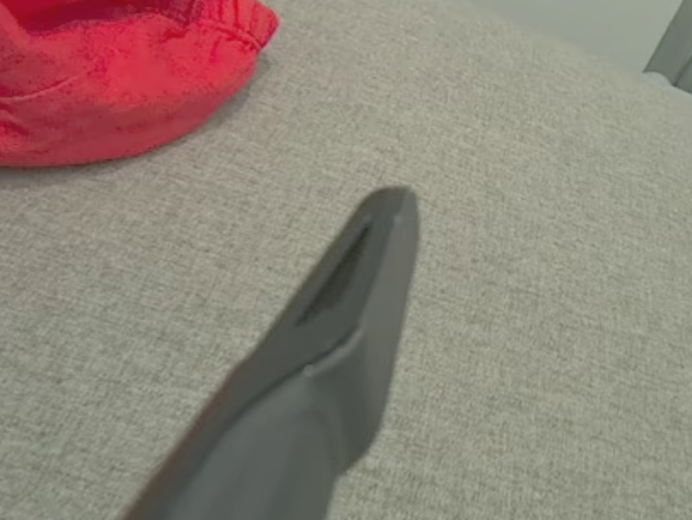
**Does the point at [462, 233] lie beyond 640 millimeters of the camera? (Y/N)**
N

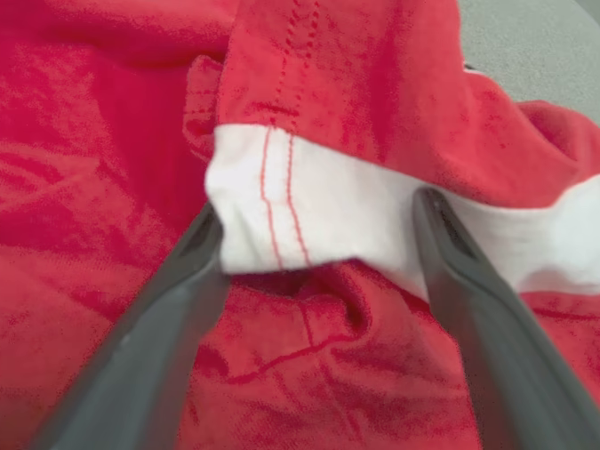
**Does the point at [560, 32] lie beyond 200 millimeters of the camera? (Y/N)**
Y

